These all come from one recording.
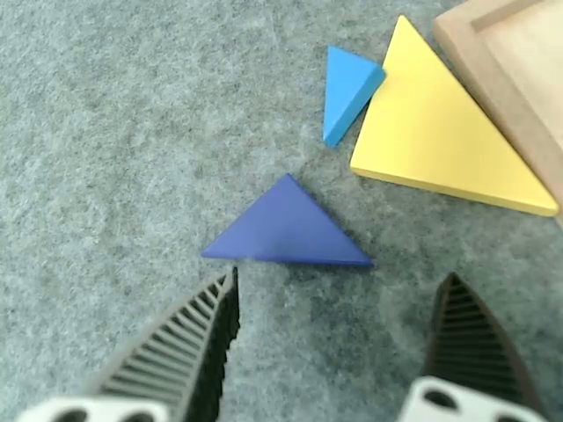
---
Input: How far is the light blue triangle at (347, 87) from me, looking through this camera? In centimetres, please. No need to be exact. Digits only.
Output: 16
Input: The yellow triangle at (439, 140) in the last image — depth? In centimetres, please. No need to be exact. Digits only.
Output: 14
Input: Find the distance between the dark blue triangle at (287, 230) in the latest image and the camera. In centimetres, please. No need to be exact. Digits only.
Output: 15
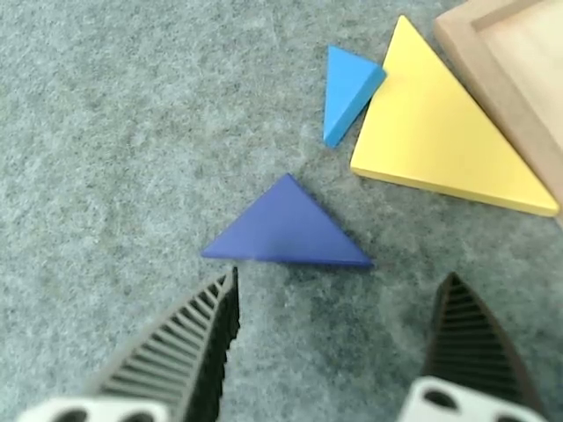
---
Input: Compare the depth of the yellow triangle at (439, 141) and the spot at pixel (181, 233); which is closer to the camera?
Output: yellow triangle at (439, 141)
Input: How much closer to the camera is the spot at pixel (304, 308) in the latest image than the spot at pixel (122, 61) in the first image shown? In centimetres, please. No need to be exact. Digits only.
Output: 7
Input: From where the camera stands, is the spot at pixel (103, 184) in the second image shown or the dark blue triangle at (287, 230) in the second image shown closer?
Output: dark blue triangle at (287, 230) in the second image shown
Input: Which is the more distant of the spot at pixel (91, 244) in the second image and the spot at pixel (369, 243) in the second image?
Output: spot at pixel (91, 244) in the second image
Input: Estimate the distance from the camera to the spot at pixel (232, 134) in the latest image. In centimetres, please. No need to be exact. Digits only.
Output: 18
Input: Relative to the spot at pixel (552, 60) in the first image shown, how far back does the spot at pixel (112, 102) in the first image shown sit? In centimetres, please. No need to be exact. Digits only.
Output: 7
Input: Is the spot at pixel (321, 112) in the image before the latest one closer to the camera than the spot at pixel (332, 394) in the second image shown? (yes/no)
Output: no
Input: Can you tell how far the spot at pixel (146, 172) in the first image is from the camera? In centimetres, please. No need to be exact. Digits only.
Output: 19
